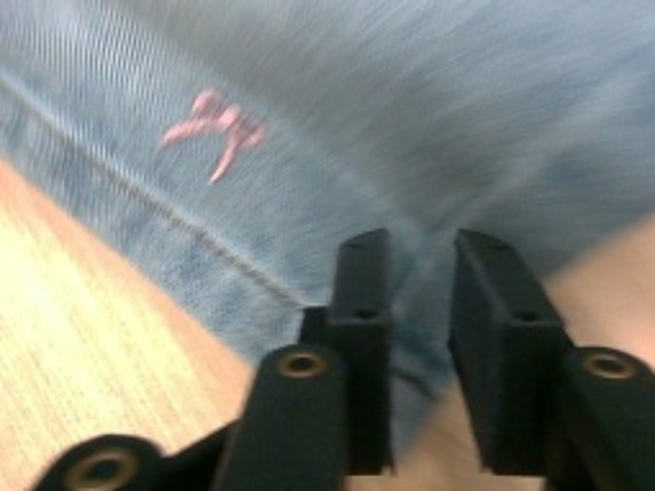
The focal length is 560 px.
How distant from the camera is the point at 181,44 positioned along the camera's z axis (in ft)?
0.483

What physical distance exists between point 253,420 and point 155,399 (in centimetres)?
7.0

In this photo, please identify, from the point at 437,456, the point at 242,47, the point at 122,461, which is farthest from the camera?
the point at 242,47

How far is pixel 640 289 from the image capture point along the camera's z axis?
0.427 ft

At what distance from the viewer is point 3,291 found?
5.34 inches

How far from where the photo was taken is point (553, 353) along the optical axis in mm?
74

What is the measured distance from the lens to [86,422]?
12.3 cm

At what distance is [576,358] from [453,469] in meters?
0.058

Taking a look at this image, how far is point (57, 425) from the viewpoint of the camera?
0.404 ft

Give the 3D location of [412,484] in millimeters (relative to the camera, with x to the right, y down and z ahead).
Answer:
(18, 51, 117)

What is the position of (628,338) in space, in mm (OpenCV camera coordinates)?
(71, 22, 126)

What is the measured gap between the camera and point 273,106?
0.138m

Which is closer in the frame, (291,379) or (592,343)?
(291,379)

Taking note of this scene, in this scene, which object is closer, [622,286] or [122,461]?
[122,461]

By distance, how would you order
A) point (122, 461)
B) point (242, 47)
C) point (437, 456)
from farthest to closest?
1. point (242, 47)
2. point (437, 456)
3. point (122, 461)

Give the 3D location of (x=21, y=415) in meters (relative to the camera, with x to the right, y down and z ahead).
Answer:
(-0.066, 0.037, 0.124)

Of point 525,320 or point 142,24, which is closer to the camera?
point 525,320

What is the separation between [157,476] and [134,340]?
0.250 feet

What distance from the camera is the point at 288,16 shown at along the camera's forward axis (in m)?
0.146

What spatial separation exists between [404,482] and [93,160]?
102 mm

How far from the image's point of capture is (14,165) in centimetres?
13.6
